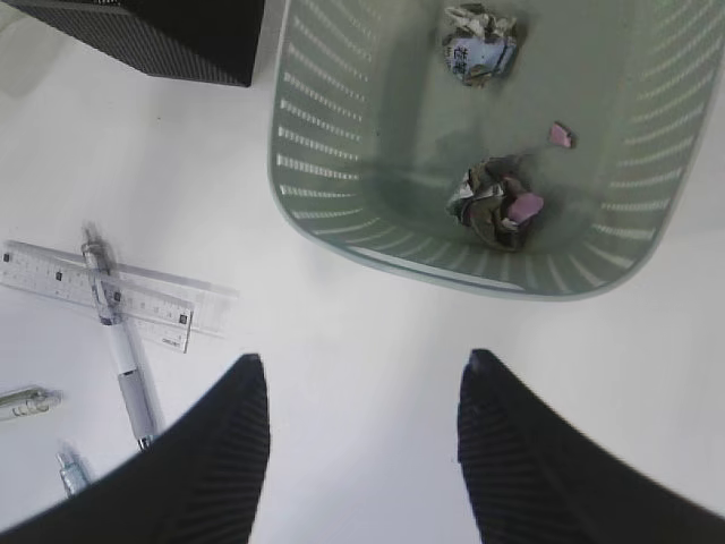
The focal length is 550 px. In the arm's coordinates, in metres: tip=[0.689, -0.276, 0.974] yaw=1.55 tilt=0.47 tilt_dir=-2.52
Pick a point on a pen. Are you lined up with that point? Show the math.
Pen: pixel (107, 300)
Spot straight below the gripper: (450, 279)
Offset right in the picture ≈ -0.210 m
Offset up in the picture ≈ -0.017 m
Picture right, in the arm's axes = (cos(yaw), sin(yaw)) = (cos(1.55), sin(1.55)) = (0.021, 1.000)
Picture up, in the arm's axes = (-sin(yaw), cos(yaw)) = (-1.000, 0.021)
Move = offset right * picture right + offset up * picture up = -0.210 * (0.021, 1.000) + (-0.017) * (-1.000, 0.021) = (0.013, -0.210) m
Target = tip + move = (0.689, -0.276) + (0.013, -0.210) = (0.702, -0.486) m
Distance to move = sqrt(0.013^2 + (-0.210)^2) = 0.210 m
Lined up (within 0.02 m)? 0.210 >= 0.02, so no
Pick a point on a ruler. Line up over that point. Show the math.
Ruler: pixel (162, 317)
Spot straight below the gripper: (450, 279)
Offset right in the picture ≈ -0.175 m
Offset up in the picture ≈ -0.028 m
Picture right, in the arm's axes = (cos(yaw), sin(yaw)) = (cos(1.55), sin(1.55)) = (0.021, 1.000)
Picture up, in the arm's axes = (-sin(yaw), cos(yaw)) = (-1.000, 0.021)
Move = offset right * picture right + offset up * picture up = -0.175 * (0.021, 1.000) + (-0.028) * (-1.000, 0.021) = (0.024, -0.176) m
Target = tip + move = (0.689, -0.276) + (0.024, -0.176) = (0.713, -0.452) m
Distance to move = sqrt(0.024^2 + (-0.176)^2) = 0.178 m
Lined up before moving (within 0.02 m)? 0.178 >= 0.02, so no
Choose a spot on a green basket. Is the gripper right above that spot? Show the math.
Green basket: pixel (378, 130)
Spot straight below the gripper: (450, 279)
Offset right in the picture ≈ -0.040 m
Offset up in the picture ≈ 0.079 m
Picture right, in the arm's axes = (cos(yaw), sin(yaw)) = (cos(1.55), sin(1.55)) = (0.021, 1.000)
Picture up, in the arm's axes = (-sin(yaw), cos(yaw)) = (-1.000, 0.021)
Move = offset right * picture right + offset up * picture up = -0.040 * (0.021, 1.000) + 0.079 * (-1.000, 0.021) = (-0.080, -0.038) m
Target = tip + move = (0.689, -0.276) + (-0.080, -0.038) = (0.609, -0.314) m
Distance to move = sqrt((-0.080)^2 + (-0.038)^2) = 0.089 m
Lined up (within 0.02 m)? 0.089 >= 0.02, so no
